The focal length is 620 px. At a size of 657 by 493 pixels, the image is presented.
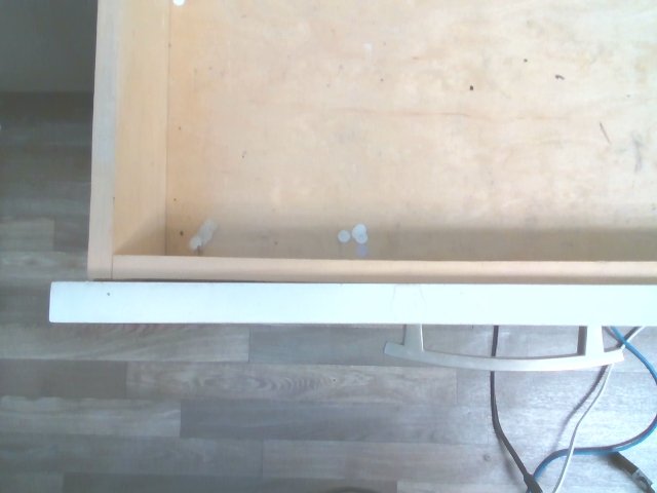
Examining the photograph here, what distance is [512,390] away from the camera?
1.091 meters

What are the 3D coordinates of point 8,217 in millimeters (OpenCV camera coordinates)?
(-587, -44, 1150)

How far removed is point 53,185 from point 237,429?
1.824 feet

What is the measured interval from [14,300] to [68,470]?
0.319m

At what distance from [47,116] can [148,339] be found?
1.486 feet

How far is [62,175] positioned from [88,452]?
1.645 ft

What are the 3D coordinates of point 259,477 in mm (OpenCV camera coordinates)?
(-124, 414, 1099)

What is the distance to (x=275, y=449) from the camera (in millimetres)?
1101

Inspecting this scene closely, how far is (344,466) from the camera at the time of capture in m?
1.094

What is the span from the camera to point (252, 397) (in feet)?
3.636

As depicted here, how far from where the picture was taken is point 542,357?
1083 mm

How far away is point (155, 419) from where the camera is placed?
1.113 metres

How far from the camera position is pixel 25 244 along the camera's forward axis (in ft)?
3.754

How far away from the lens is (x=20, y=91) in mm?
1168

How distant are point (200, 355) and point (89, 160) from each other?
412 millimetres

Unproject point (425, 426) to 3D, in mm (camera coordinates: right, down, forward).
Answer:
(167, 325, 1093)

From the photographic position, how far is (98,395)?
1120 mm

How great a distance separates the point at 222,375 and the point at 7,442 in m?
0.402
